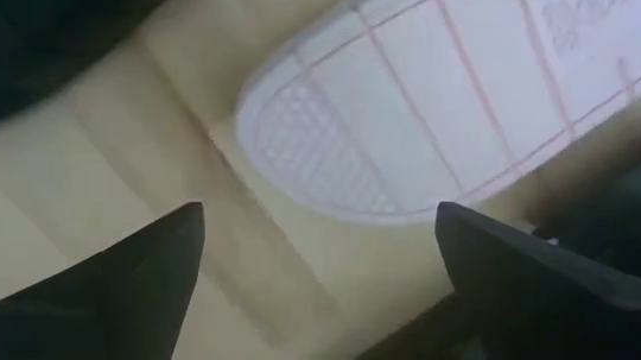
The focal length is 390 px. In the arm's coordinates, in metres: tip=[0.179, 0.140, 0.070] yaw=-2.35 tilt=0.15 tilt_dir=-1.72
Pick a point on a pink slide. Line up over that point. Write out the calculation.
Pink slide: at (500, 40)
Where the gripper would land: (305, 172)
Gap right in the picture ~ 0.068 m
Gap up in the picture ~ 0.048 m
Picture right, in the arm's axes = (cos(yaw), sin(yaw)) = (cos(-2.35), sin(-2.35)) = (-0.703, -0.711)
Picture up, in the arm's axes = (-sin(yaw), cos(yaw)) = (0.711, -0.703)
Move = gap right * picture right + gap up * picture up = 0.068 * (-0.703, -0.711) + 0.048 * (0.711, -0.703) = (-0.014, -0.082) m
New position = tip + move = (0.179, 0.140) + (-0.014, -0.082) = (0.165, 0.058) m
Length of the move = sqrt((-0.014)**2 + (-0.082)**2) = 0.083 m
Lined up before moving (within 0.02 m)? 0.083 >= 0.02, so no
